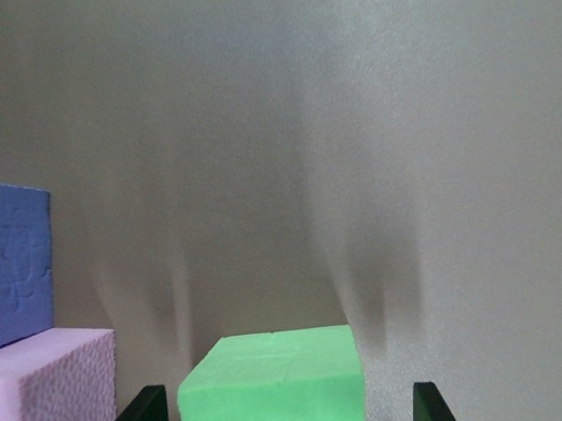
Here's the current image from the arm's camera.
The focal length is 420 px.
How should I move, left or right, to get my gripper in line with the pale pink block @ (43, 388)?
Answer: Left.
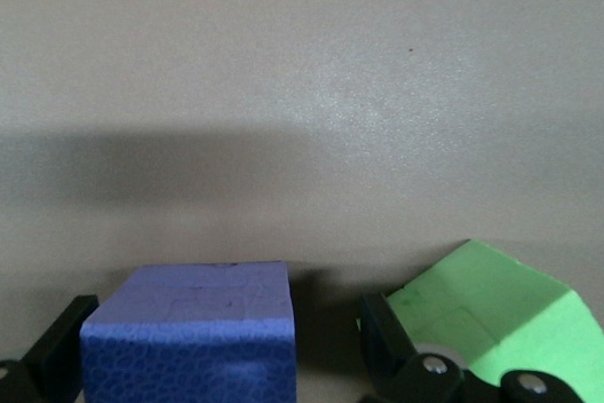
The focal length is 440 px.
How should I move, left or right, to get my gripper in line with the green block @ (479, 303)?
Answer: Right.
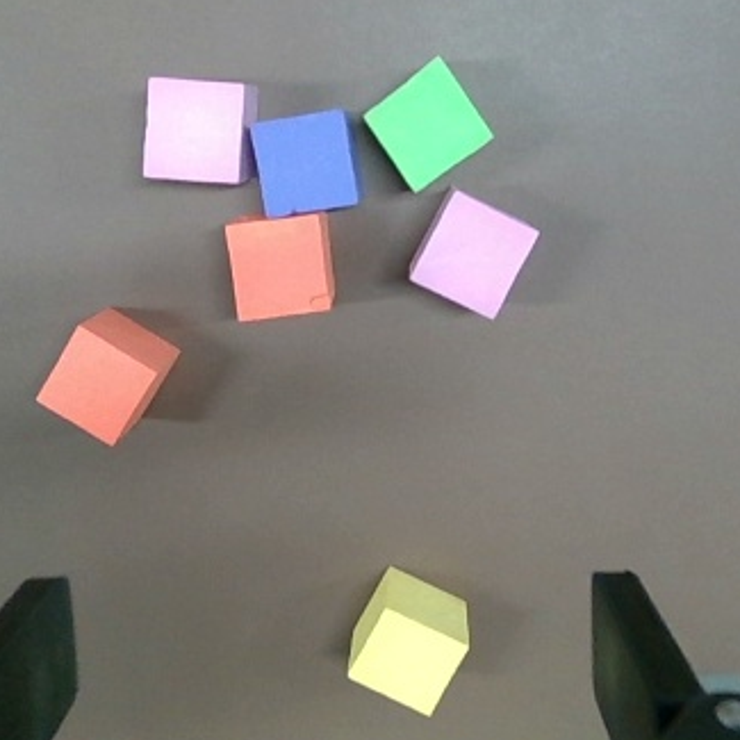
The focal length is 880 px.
How should I move, left or right, to get my gripper in line with the pink block @ (474, 247)?
Answer: Right.
